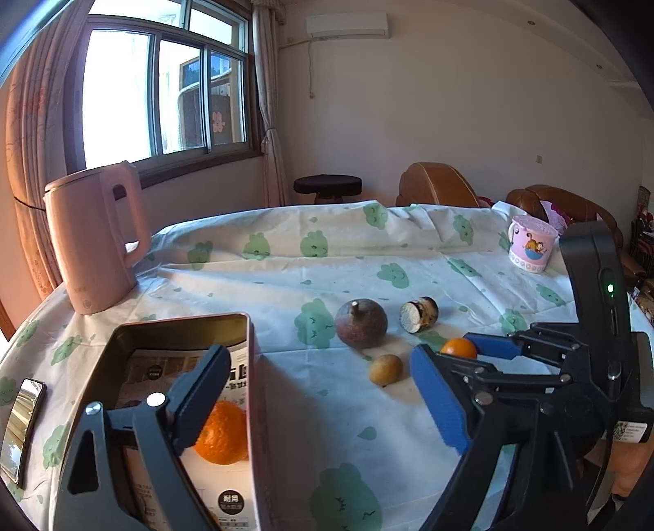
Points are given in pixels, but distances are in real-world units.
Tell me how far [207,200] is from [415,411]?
1.704m

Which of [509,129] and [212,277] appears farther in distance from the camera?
[509,129]

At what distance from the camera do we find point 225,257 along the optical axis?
37.3 centimetres

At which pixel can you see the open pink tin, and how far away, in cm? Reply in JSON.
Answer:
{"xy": [251, 368], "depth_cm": 16.4}

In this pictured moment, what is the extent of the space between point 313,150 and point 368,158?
559 millimetres

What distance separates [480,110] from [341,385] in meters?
2.784

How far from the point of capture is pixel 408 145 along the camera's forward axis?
81.87 inches

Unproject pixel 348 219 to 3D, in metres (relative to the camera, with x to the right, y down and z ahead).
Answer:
(0.049, -0.103, 0.415)

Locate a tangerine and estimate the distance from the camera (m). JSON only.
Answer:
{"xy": [222, 432], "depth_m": 0.121}

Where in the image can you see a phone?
[21, 429]

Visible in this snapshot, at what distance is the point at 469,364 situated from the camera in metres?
0.144

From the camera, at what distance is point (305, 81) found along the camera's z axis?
1.930 meters

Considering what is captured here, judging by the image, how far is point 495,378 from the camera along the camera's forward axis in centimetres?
10.9

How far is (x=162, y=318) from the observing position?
268 millimetres

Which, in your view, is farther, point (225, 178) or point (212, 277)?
point (225, 178)

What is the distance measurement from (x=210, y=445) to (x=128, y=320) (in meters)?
0.244

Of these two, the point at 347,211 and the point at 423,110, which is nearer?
the point at 347,211

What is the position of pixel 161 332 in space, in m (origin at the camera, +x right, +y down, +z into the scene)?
(-0.154, 0.052, 0.204)

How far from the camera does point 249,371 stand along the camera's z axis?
0.508 feet

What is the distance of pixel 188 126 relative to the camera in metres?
1.321
